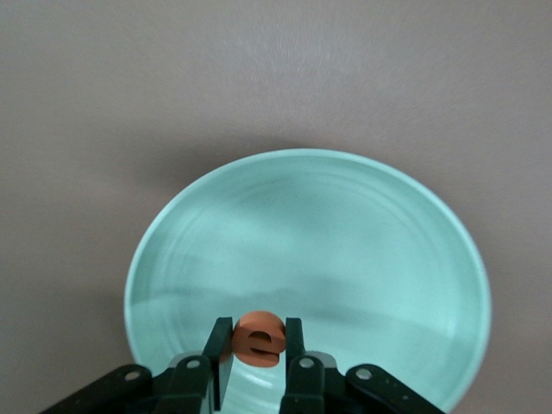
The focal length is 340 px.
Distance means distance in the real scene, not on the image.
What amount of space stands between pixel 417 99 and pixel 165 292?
0.580 feet

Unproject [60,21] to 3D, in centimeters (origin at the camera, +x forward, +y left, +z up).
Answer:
(17.3, 11.4, 9.8)

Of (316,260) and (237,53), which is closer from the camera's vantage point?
(237,53)

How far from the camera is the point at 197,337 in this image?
208 millimetres

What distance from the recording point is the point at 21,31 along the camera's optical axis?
0.17 meters

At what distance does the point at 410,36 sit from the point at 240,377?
0.730ft

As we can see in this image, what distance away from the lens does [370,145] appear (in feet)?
0.60

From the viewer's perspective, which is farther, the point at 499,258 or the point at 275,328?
the point at 499,258

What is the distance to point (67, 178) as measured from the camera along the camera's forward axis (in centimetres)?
19.5

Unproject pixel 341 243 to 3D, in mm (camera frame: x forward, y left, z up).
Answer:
(191, -36, -19)

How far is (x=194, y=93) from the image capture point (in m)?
0.18

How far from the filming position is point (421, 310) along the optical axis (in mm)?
196

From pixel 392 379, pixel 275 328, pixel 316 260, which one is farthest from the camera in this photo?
pixel 316 260

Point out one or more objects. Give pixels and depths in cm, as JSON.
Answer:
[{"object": "green plate", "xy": [346, 242], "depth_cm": 19.0}]

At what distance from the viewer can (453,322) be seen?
18.9cm

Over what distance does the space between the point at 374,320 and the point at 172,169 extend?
150 millimetres

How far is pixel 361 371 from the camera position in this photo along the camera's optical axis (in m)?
0.11

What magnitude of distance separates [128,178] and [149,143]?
25 mm
